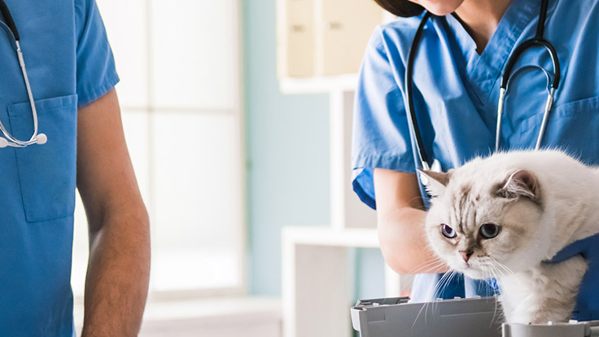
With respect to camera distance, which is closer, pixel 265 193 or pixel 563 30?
pixel 563 30

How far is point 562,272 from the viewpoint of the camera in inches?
48.4

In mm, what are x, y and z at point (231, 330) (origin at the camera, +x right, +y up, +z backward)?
(-228, -543, -3568)

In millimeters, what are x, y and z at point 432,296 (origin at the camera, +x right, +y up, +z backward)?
(194, -188, -1577)

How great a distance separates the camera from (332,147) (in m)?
3.27

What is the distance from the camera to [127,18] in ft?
12.5

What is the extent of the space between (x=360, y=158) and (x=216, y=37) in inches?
95.8

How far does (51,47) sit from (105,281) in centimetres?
36

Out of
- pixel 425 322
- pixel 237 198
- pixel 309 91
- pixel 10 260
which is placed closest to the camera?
pixel 425 322

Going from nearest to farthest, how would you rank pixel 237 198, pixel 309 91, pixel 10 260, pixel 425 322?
pixel 425 322 < pixel 10 260 < pixel 309 91 < pixel 237 198

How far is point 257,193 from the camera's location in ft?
13.3

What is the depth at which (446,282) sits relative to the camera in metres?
1.54

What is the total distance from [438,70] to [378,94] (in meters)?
0.11

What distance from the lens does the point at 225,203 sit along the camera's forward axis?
4.06 meters

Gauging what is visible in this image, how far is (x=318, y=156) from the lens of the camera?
3777 mm

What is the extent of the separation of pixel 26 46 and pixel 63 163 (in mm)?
184

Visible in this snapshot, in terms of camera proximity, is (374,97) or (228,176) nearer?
(374,97)

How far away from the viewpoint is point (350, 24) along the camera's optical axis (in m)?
3.19

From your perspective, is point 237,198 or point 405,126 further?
point 237,198

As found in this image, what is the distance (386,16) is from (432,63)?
143 centimetres

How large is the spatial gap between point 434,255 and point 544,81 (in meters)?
0.29

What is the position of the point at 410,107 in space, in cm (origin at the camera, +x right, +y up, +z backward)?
(17, 9, -160)

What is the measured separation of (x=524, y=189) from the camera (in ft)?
3.99
